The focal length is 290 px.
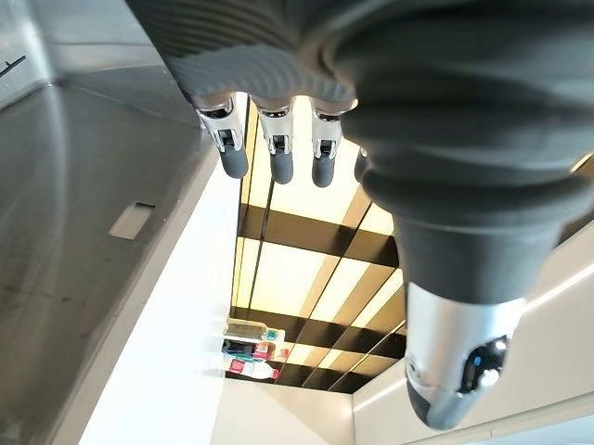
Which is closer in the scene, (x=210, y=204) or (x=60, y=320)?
(x=60, y=320)

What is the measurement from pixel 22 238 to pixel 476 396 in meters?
0.35

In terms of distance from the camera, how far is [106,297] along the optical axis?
0.24 m

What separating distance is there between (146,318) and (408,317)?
0.23 meters

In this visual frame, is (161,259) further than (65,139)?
No

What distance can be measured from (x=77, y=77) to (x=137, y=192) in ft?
0.82

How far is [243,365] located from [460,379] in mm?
1119

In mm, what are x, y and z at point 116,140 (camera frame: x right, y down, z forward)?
(-238, -127, 372)

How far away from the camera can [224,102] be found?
11.7 cm

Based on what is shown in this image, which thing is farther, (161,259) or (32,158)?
(32,158)

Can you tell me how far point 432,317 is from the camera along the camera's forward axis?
0.235ft

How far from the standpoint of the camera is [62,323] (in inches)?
8.59

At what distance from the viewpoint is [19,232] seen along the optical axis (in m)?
0.26

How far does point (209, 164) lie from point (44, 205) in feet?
0.57

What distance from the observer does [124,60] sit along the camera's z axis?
399 mm

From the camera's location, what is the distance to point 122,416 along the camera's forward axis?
0.23 metres

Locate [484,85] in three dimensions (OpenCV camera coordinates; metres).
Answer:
(0.028, -0.024, 0.046)

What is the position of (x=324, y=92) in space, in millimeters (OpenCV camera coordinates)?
(6, -43, 85)

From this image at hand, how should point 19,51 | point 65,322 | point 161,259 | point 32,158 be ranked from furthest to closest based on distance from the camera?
point 19,51 > point 32,158 > point 161,259 > point 65,322

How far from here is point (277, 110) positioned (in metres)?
0.14

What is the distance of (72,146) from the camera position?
1.141 feet

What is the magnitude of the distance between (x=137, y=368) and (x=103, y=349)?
0.159 ft

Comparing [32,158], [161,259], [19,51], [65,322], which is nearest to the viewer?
[65,322]
